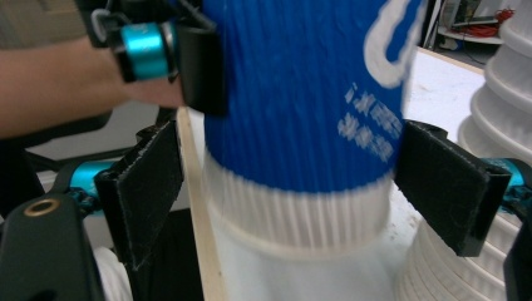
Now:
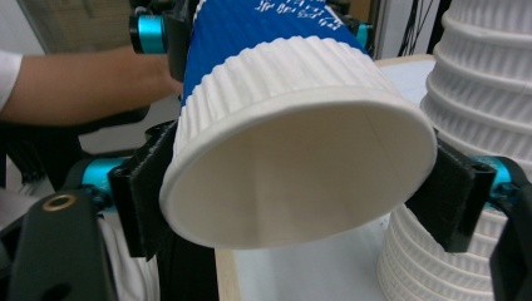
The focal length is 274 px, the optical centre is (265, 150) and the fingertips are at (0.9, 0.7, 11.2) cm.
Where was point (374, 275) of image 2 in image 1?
[394, 288]
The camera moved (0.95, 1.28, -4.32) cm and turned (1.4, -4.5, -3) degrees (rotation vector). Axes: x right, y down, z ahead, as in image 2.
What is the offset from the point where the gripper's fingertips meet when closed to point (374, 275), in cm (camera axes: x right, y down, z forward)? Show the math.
In image 1: (394, 288)
Lens distortion: small
Corrected for the turn = (394, 288) rotated by (-1.4, 4.5, 3) degrees = (415, 310)
Shift in x = 415 - 374 = 41 px
Pixels from centre = 415 - 265 = 150 px
Depth = (focal length · move right - pixels from centre · move ahead) / shift = (274 · 0.95 - 150 · (-4.32)) / 41 = (260.3 - (-648)) / 41 = 908.3 / 41 = 22.2 cm
Right of the camera ≈ 8.9 cm
Down from the camera ≈ 10.2 cm
From the fingertips = (right, down, depth) - fingertips = (8.9, 10.2, 22.2) - (0.9, 0.7, 11.2) = (8.0, 9.5, 11.0) cm
Is that point where the fingertips would close? no
